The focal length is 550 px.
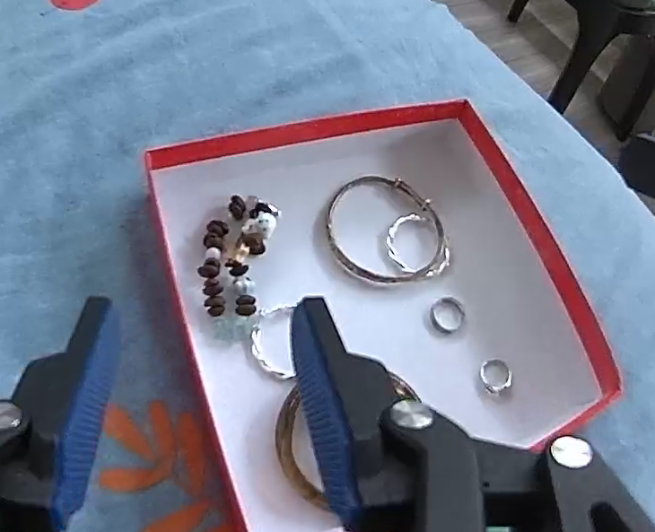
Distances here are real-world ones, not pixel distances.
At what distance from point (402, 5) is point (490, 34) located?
1044 mm

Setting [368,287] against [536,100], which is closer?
[368,287]

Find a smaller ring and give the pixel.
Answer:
[494,376]

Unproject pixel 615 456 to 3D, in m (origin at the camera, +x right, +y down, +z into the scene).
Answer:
(0.170, 0.115, 0.276)

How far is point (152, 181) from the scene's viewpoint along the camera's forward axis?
0.28 metres

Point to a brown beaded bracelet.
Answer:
(232, 259)

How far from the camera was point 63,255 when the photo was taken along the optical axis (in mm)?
259

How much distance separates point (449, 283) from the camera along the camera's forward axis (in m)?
0.31

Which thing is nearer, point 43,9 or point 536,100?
point 43,9

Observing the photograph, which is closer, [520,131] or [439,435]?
[439,435]

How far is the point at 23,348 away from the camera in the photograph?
229 mm

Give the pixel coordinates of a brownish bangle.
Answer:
(295, 448)

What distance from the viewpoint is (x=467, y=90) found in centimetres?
40.7

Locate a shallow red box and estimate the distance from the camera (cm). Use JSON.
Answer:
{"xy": [564, 273], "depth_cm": 29.3}

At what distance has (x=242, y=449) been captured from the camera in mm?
242

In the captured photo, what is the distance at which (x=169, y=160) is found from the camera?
0.27 m

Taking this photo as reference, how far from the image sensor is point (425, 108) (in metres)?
0.32

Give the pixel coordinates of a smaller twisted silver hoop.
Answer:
(418, 246)

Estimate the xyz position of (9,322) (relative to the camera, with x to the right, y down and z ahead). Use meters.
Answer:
(-0.149, 0.032, 0.232)

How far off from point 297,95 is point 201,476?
24.4 cm

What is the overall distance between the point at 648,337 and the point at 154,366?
0.30 metres

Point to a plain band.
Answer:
(448, 315)

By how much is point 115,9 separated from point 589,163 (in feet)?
1.29
